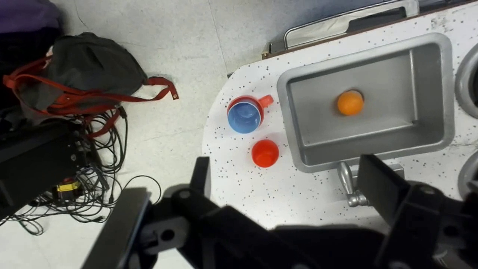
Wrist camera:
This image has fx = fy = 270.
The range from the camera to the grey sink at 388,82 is 47.4 cm.
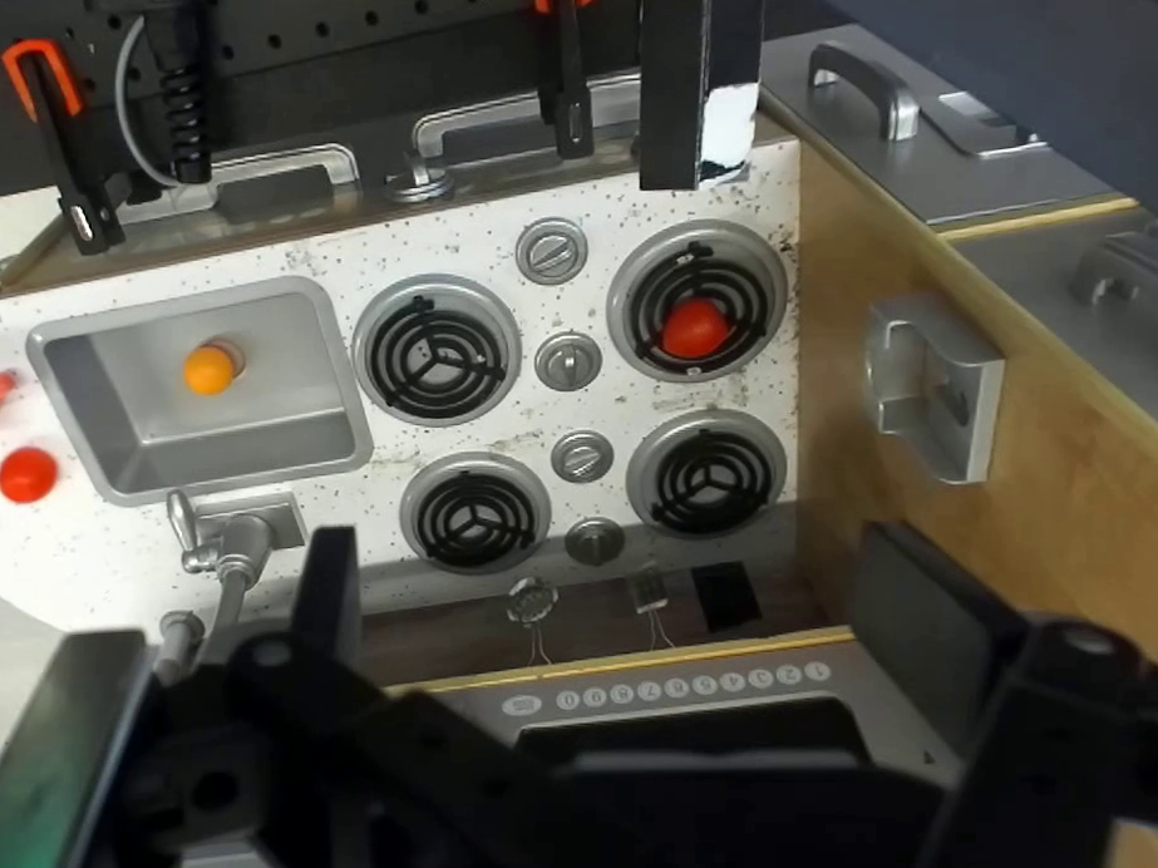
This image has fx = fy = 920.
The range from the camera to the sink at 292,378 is 81.2 cm.
